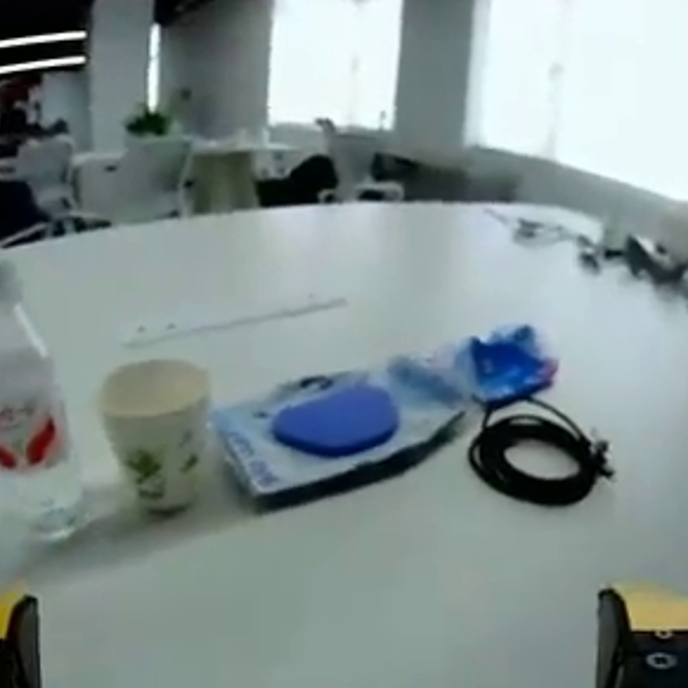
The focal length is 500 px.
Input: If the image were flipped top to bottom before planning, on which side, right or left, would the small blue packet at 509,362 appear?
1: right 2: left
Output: 1
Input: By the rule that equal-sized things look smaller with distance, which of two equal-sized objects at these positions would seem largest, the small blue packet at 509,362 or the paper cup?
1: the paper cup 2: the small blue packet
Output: 1
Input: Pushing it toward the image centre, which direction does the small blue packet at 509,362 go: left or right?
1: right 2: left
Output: 2
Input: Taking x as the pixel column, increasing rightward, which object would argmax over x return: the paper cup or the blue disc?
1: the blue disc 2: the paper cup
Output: 1
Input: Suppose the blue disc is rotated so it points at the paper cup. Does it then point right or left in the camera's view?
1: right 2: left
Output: 2
